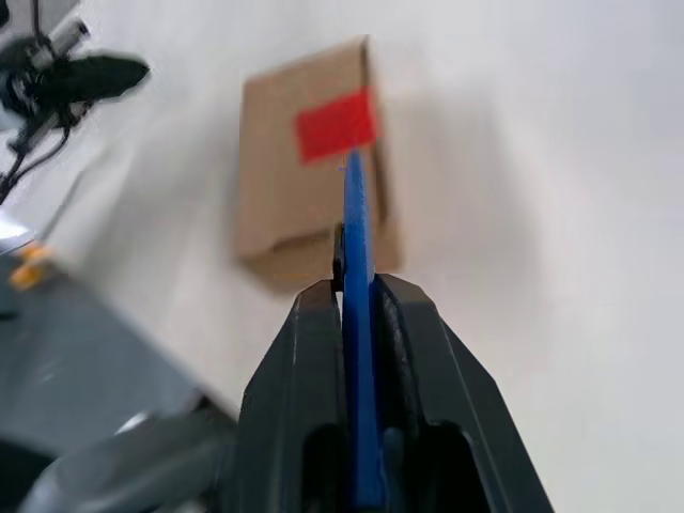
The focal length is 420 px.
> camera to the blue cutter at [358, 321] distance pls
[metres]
0.076 m
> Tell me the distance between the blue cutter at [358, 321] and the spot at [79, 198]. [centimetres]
45.8 cm
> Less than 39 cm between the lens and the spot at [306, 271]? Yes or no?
Yes
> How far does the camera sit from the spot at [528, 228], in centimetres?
25.2 cm
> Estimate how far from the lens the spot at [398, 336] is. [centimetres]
6.9 cm
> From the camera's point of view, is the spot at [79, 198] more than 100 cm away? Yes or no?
No
